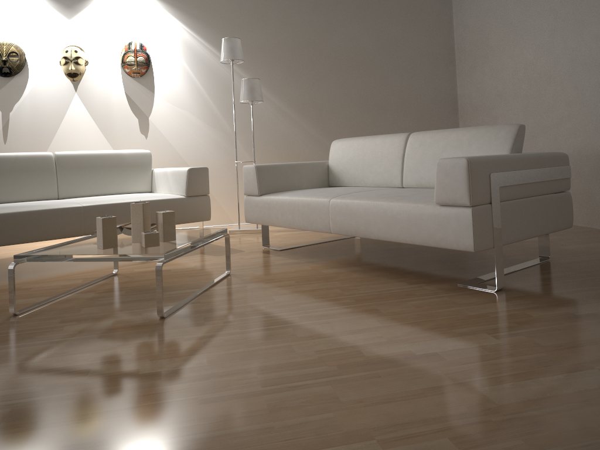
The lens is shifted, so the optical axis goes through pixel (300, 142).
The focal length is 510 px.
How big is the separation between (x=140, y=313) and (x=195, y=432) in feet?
3.43

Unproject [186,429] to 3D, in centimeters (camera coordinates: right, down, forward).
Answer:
(-26, 65, 117)

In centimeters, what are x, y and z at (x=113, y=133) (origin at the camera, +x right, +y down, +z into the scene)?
(-170, -8, 469)

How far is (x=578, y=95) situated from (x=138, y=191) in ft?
11.2

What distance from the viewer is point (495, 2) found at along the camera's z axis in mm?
4779

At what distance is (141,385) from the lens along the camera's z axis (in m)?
1.42

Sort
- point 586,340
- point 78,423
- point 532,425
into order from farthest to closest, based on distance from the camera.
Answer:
point 586,340, point 78,423, point 532,425

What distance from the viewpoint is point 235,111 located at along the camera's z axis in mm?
4948

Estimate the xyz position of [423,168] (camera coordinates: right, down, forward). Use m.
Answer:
(0.74, 0.15, 3.05)

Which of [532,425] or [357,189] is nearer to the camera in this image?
[532,425]

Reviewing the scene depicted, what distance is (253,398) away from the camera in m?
1.31

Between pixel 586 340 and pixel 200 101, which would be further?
pixel 200 101

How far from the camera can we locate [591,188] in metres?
3.75

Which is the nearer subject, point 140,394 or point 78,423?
point 78,423

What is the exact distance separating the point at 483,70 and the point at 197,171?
118 inches

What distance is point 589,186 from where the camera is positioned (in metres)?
3.77

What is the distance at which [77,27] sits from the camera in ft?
15.3

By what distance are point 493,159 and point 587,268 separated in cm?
86

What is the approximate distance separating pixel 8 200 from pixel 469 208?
298 centimetres

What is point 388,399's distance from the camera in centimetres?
127

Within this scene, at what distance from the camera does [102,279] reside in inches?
109

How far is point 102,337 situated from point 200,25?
358cm

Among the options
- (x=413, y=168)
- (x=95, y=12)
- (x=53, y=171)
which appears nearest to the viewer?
(x=413, y=168)
